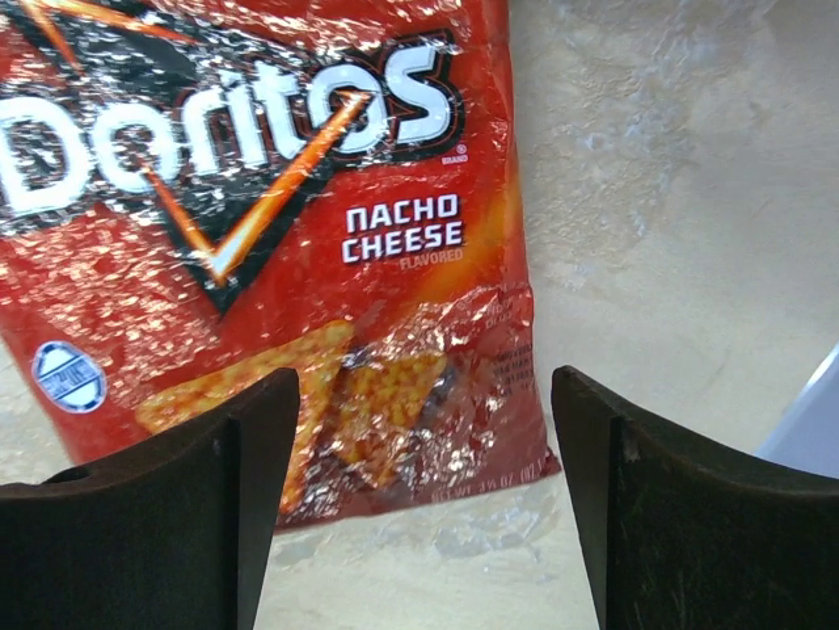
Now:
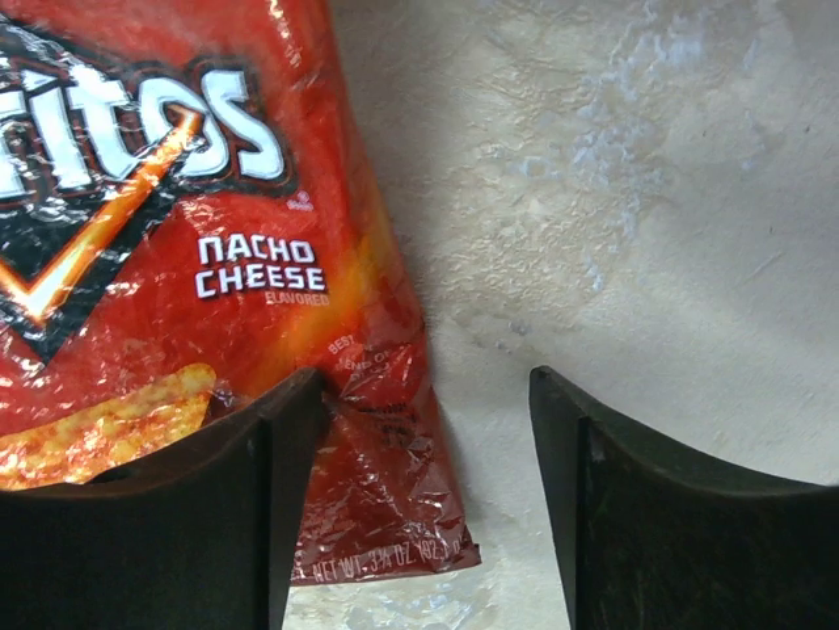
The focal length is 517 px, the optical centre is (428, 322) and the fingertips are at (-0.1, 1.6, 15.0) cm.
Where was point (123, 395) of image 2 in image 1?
[280, 346]
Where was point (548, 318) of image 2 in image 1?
[605, 260]
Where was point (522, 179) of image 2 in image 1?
[588, 151]
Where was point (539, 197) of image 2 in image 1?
[600, 164]
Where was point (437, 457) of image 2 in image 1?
[533, 391]
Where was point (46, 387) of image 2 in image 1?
[221, 338]
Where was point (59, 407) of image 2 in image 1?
[230, 355]
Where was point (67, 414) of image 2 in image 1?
[235, 361]
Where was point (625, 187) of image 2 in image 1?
[662, 153]
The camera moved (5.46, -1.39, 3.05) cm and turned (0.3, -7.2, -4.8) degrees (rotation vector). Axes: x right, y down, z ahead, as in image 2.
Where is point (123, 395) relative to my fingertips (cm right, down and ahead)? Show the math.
In image 1: (280, 346)
Lens distortion: small
Corrected for the turn = (280, 346) rotated by (-0.3, 7.2, 4.8) degrees = (347, 339)
Parallax in x = 347 - 123 = 224 px
Pixels from centre = 347 - 428 = -81 px
Depth = (focal length * move right - pixels from centre * move ahead) / parallax = (517 * 5.46 - (-81) * 3.05) / 224 = (2822.82 - (-247.05)) / 224 = 3069.87 / 224 = 13.7 cm
Right of the camera = (x - centre x) * depth / focal length = (123 - 428) * 13.7 / 517 = -8.1 cm
Down from the camera = (y - centre y) * depth / focal length = (395 - 322) * 13.7 / 517 = 1.9 cm
From the fingertips = (right, down, depth) - fingertips = (-8.1, 1.9, 13.7) - (-0.1, 1.6, 15.0) = (-8.0, 0.3, -1.3) cm
If I closed now, would that point be between the fingertips? no
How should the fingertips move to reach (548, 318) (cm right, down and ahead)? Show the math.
In image 1: (605, 260)
Lens distortion: small
Corrected for the turn = (605, 260) rotated by (-0.3, 7.2, 4.8) degrees = (686, 278)
Parallax in x = 686 - 548 = 138 px
Pixels from centre = 686 - 428 = 258 px
Depth = (focal length * move right - pixels from centre * move ahead) / parallax = (517 * 5.46 - 258 * 3.05) / 138 = (2822.82 - 786.9) / 138 = 2035.92 / 138 = 14.8 cm
Right of the camera = (x - centre x) * depth / focal length = (548 - 428) * 14.8 / 517 = 3.4 cm
Down from the camera = (y - centre y) * depth / focal length = (318 - 322) * 14.8 / 517 = -0.1 cm
From the fingertips = (right, down, depth) - fingertips = (3.4, -0.1, 14.8) - (-0.1, 1.6, 15.0) = (3.5, -1.7, -0.2) cm
If I closed now, would that point be between the fingertips? maybe
